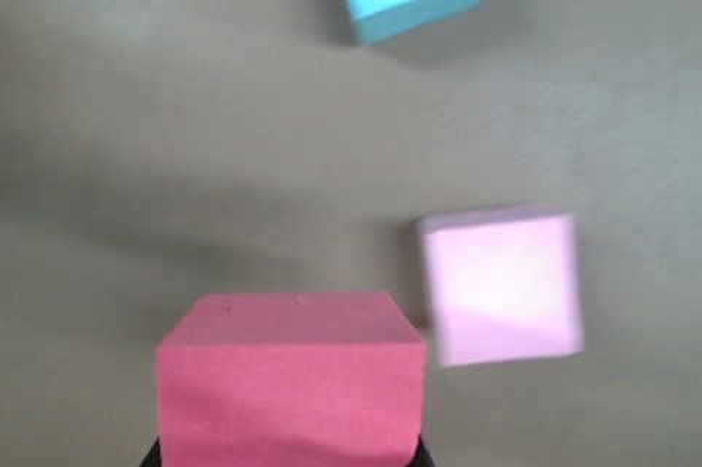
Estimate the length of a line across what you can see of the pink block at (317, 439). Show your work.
Real span ≈ 5.5 cm
Edges: (160, 439), (416, 439)
Apparent span = 416 - 160 = 256 px
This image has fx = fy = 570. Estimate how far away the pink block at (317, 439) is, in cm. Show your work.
Depth = focal length * real span / apparent span = 570 * 5.5 / 256 = 12.2 cm
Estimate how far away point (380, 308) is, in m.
0.16
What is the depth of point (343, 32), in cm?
30.0
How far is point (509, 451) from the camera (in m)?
0.32
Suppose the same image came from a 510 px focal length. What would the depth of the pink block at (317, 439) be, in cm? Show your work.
Depth = focal length * real span / apparent span = 510 * 5.5 / 256 = 11.0 cm
